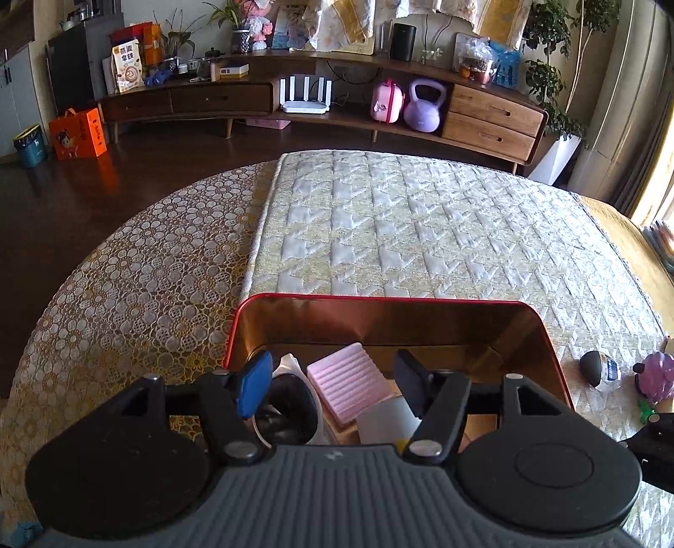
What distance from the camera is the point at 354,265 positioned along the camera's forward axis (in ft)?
0.894

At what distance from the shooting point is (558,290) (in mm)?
275

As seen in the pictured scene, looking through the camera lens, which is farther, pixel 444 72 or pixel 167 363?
pixel 444 72

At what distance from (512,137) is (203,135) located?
1.650 metres

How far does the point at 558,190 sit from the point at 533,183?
67 millimetres

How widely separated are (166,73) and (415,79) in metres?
1.377

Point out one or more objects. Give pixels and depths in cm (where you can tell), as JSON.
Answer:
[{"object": "red-rimmed metal box", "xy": [379, 300], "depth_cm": 17.0}, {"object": "purple toy", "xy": [657, 377]}, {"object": "small dark-capped bottle", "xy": [600, 369]}, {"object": "pink ribbed block", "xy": [347, 381], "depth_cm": 18.2}]

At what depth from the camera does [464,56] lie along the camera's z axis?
1.144 metres

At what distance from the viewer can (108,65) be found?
1160 millimetres

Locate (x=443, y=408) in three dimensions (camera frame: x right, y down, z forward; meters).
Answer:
(0.029, 0.034, 0.075)

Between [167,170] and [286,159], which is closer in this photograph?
[286,159]

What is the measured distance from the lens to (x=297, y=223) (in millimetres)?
301

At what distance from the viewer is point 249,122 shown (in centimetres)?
160.7

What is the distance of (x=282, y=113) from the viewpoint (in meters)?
1.408

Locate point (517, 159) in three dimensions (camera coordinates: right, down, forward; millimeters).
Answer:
(953, -631, 1345)

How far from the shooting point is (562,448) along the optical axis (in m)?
0.048

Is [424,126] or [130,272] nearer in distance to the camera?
[130,272]

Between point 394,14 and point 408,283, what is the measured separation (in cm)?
152.2
